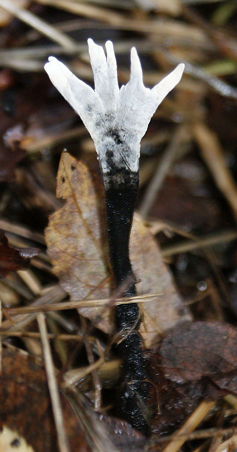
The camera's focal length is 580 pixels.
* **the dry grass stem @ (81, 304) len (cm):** 2
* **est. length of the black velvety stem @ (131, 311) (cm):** 3
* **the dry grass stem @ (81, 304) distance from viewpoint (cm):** 7
